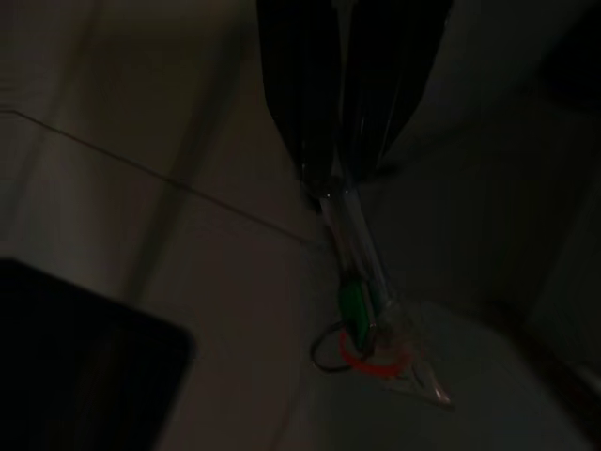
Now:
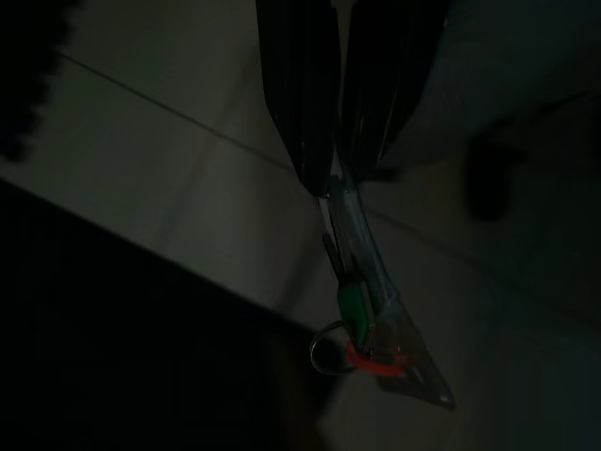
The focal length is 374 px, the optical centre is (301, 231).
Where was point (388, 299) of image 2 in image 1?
on the gripper
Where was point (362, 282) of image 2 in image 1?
on the gripper
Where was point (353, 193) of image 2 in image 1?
on the gripper
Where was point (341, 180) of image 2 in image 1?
on the gripper
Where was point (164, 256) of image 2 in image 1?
out of view
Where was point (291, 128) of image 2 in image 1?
on the gripper
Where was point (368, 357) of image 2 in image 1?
on the gripper
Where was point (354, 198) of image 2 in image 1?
on the gripper
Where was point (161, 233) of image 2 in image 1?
out of view
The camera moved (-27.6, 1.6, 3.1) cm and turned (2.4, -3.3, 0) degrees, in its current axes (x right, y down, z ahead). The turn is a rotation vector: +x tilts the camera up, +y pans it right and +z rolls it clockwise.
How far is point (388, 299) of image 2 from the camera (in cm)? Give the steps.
In image 1: it moves with the camera, so can't triangulate
Estimated depth ≈ 9.4 cm
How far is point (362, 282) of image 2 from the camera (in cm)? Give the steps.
In image 1: it moves with the camera, so can't triangulate
Estimated depth ≈ 9.6 cm
